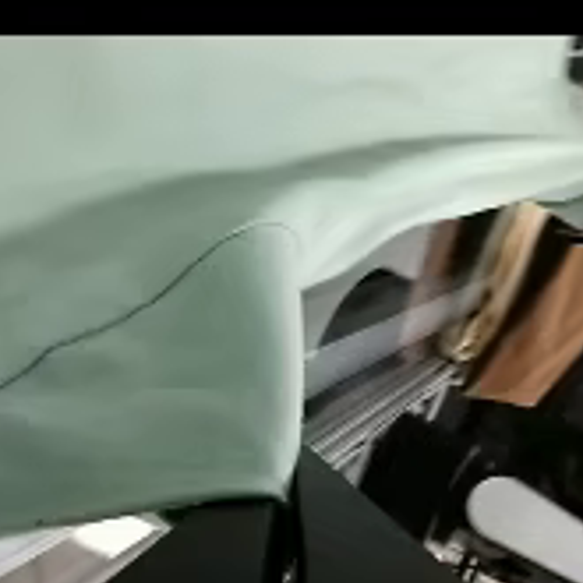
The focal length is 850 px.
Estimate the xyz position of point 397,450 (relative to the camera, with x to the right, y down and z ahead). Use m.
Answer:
(0.088, 0.133, 0.702)

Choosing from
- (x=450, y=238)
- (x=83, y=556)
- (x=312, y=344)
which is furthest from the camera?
(x=450, y=238)

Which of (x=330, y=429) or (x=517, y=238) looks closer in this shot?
(x=330, y=429)

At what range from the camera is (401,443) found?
70.5 cm

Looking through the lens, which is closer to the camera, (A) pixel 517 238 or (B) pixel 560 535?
(B) pixel 560 535

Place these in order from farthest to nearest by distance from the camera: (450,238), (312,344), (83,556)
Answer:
(450,238) → (312,344) → (83,556)

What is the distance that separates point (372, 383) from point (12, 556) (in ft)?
1.370

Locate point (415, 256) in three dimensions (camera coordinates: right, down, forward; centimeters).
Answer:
(9.5, -2.7, 66.0)

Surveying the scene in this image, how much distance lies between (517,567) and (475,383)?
0.313m

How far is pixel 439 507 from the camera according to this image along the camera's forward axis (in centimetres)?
67.7

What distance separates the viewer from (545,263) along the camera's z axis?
902 mm

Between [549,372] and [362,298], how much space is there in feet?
1.569

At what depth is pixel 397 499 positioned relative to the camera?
693 millimetres

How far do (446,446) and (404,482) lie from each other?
0.046m

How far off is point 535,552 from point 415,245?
253mm

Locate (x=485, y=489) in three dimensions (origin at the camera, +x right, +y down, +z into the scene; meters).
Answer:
(0.155, 0.158, 0.671)

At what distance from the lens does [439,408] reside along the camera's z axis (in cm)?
98.3

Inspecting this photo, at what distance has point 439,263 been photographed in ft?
2.401

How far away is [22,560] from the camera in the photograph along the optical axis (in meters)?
0.327

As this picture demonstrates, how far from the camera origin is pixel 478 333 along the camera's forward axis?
0.946 m

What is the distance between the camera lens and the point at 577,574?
62.5 cm

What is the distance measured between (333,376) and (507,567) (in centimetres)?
24.0
